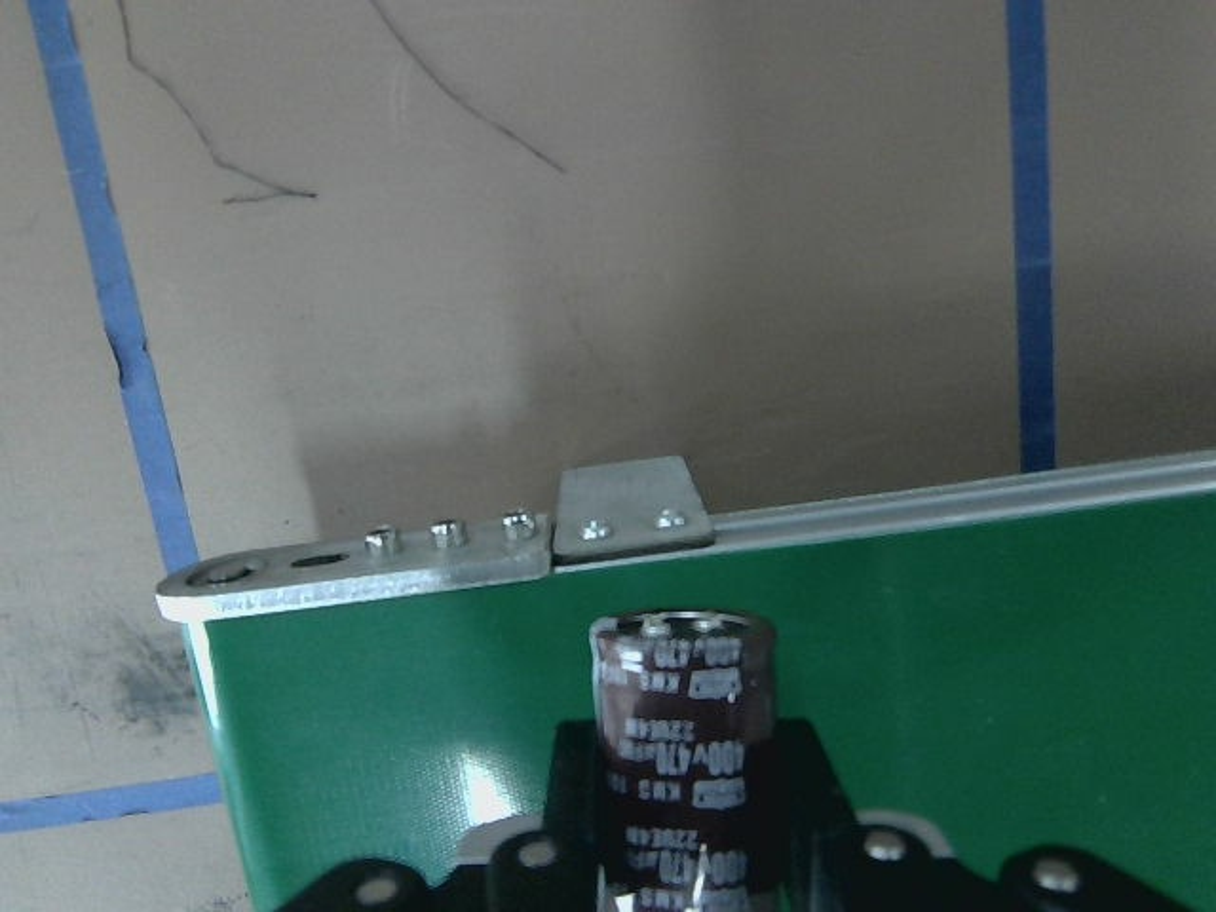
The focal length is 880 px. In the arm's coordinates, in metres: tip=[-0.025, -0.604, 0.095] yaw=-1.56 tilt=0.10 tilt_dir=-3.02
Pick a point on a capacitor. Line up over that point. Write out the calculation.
Capacitor: pixel (681, 679)
Where the gripper would land: (681, 774)
Error right in the picture ~ -0.003 m
Error up in the picture ~ 0.031 m
Picture right, in the arm's axes = (cos(yaw), sin(yaw)) = (cos(-1.56), sin(-1.56)) = (0.011, -1.000)
Picture up, in the arm's axes = (-sin(yaw), cos(yaw)) = (1.000, 0.011)
Move = error right * picture right + error up * picture up = -0.003 * (0.011, -1.000) + 0.031 * (1.000, 0.011) = (0.031, 0.003) m
New position = tip + move = (-0.025, -0.604) + (0.031, 0.003) = (0.006, -0.601) m
Distance to move = sqrt(0.031**2 + 0.003**2) = 0.031 m
Lined up before moving (within 0.02 m)? 0.031 >= 0.02, so no
